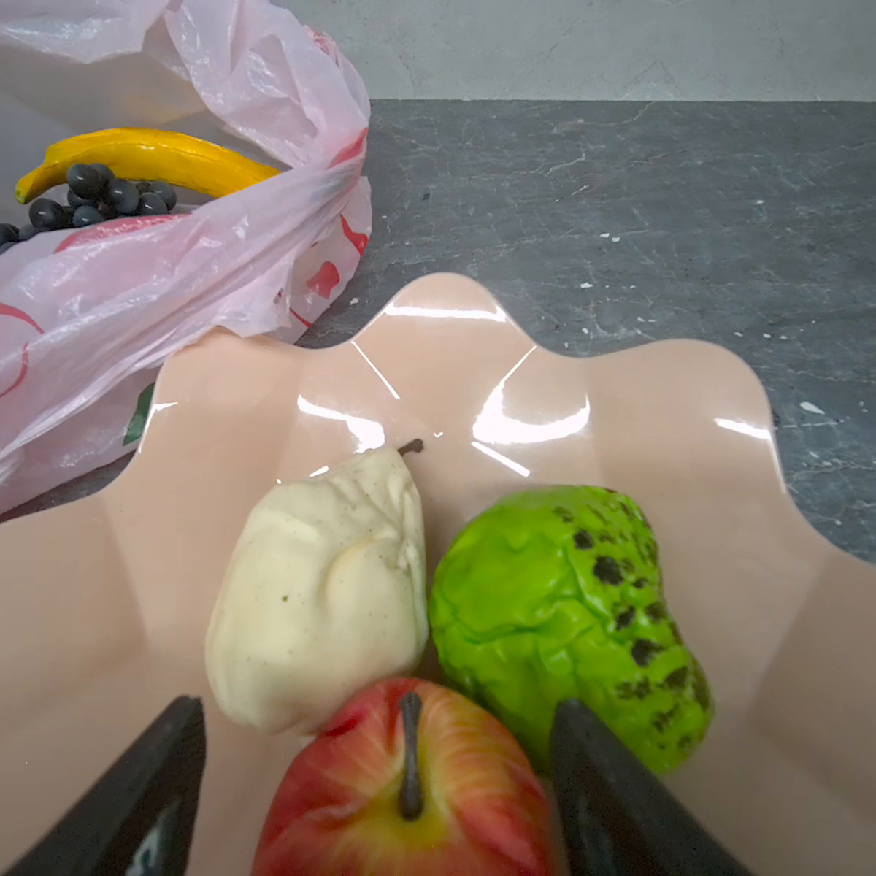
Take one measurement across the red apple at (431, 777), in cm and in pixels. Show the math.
Real size ≈ 5.2 cm
Edge pixels: (284, 777), (534, 777)
Size in pixels = 534 - 284 = 250 px
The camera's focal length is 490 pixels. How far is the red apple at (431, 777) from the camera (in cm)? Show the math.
Depth = focal length * real size / size in pixels = 490 * 5.2 / 250 = 10.2 cm
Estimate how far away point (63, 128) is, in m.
0.30
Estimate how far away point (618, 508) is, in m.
0.13
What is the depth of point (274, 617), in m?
0.12
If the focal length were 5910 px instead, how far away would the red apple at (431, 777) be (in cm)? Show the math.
Depth = focal length * real size / size in pixels = 5910 * 5.2 / 250 = 122.9 cm
